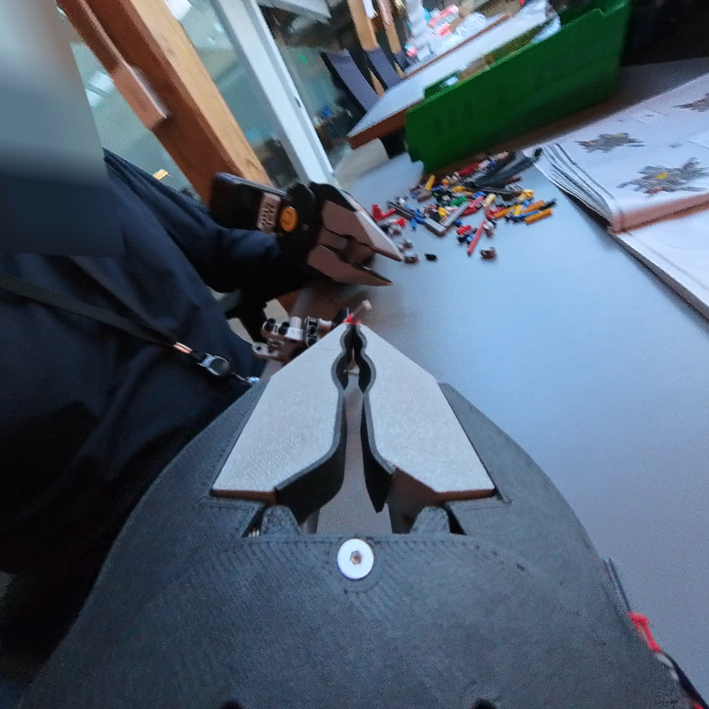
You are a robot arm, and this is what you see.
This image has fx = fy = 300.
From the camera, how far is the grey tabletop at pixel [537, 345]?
Around 196 millimeters.
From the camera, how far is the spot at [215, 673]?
Around 38 millimeters.
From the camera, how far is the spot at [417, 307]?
Around 283 millimeters.
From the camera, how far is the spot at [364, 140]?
Around 772 millimeters.
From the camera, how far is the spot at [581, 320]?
Around 194 millimeters.
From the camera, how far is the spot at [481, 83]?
Around 428 millimeters.
